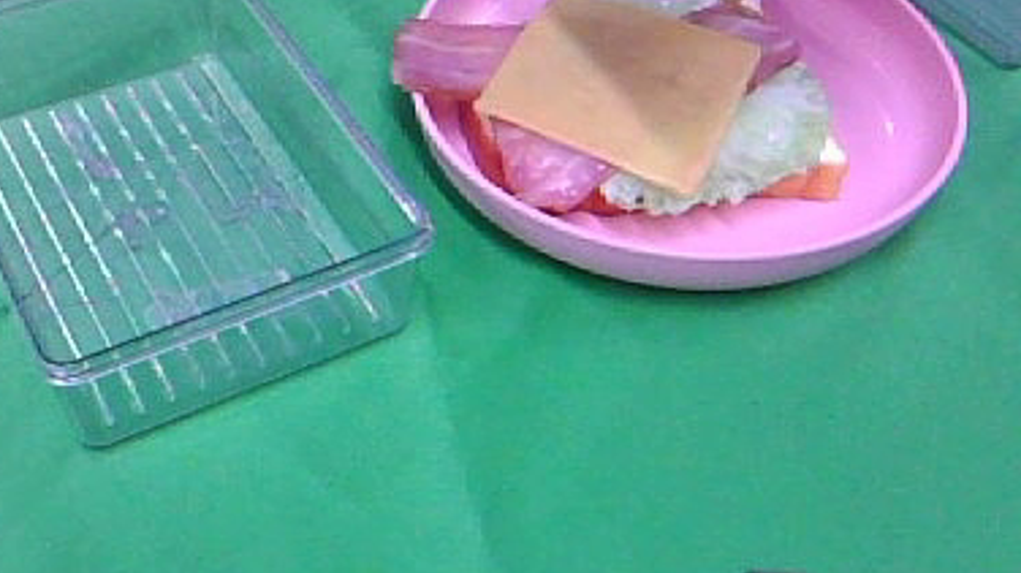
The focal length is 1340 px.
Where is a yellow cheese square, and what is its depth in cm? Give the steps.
Location: (634, 85)
Opposite edges: (516, 38), (728, 123)
Size in the image = √((728 − 516)² + (123 − 38)²) = 228 px
Real size ≈ 8.4 cm
Depth = focal length × real size ÷ size in the image = 1340 × 8.4 ÷ 228 = 49.4 cm
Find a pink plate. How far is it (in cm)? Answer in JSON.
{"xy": [881, 58], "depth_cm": 54.3}
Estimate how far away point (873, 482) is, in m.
0.427
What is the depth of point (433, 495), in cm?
42.3
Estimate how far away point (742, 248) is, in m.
0.486
